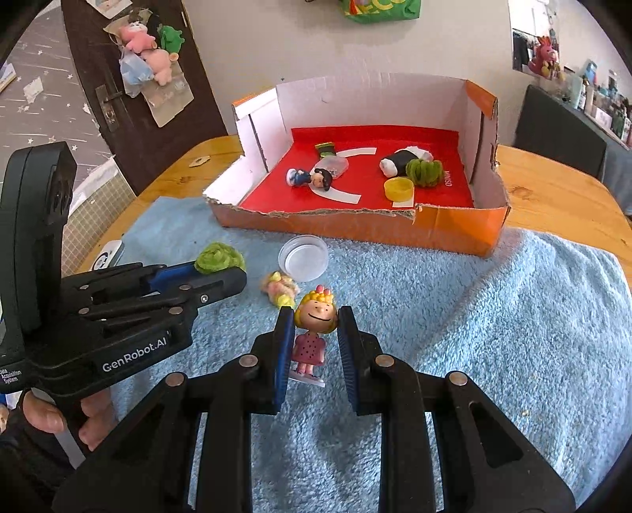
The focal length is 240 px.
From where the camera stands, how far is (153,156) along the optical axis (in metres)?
1.03

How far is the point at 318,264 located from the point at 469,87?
0.28 m

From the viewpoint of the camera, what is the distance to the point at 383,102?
280 mm

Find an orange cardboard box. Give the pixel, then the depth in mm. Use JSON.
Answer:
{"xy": [454, 229], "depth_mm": 152}

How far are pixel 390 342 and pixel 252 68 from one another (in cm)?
152.8

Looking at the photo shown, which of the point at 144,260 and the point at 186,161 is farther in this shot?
the point at 186,161

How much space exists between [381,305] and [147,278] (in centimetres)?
16.6

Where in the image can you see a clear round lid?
[303,259]

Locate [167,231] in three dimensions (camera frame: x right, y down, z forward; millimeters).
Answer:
(-199, -28, 288)

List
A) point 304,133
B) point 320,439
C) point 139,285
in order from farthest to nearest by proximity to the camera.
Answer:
1. point 304,133
2. point 139,285
3. point 320,439

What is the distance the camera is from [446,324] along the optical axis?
138 millimetres

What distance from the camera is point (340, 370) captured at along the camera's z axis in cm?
14.1

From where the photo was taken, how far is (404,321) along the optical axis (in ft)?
0.50

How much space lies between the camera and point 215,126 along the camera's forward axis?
4.586ft

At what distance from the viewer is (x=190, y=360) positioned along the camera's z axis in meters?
0.16

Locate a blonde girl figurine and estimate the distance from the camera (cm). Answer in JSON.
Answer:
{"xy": [313, 320], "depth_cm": 11.1}

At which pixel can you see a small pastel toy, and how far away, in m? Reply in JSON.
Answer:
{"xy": [280, 290], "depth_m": 0.178}

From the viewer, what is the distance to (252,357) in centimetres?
7.9

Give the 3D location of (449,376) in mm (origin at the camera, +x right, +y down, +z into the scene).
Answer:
(45, 41, 65)

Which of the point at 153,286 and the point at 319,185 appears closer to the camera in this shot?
the point at 153,286

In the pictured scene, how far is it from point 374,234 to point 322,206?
7.2cm
